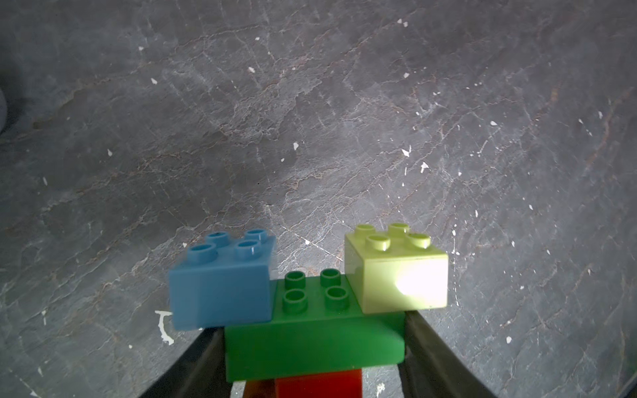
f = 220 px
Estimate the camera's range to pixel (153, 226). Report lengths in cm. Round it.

16 centimetres

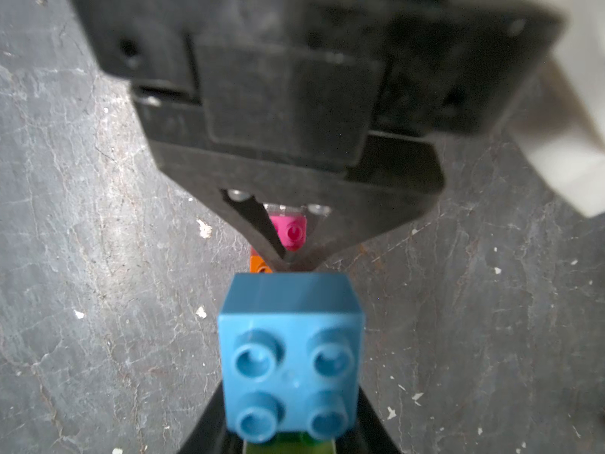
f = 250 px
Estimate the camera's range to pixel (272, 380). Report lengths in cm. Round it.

6 centimetres

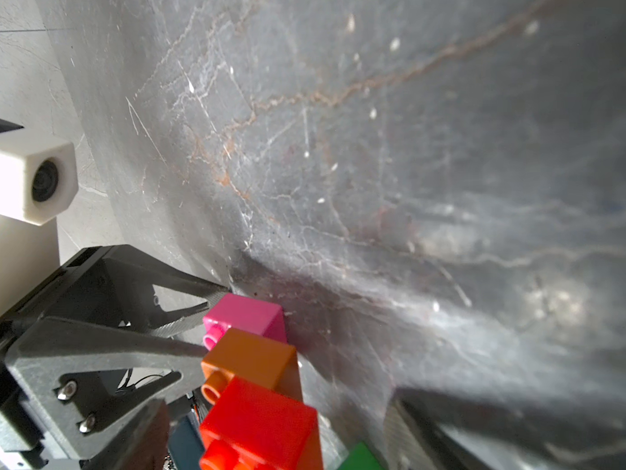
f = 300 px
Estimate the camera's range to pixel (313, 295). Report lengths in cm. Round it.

11 centimetres

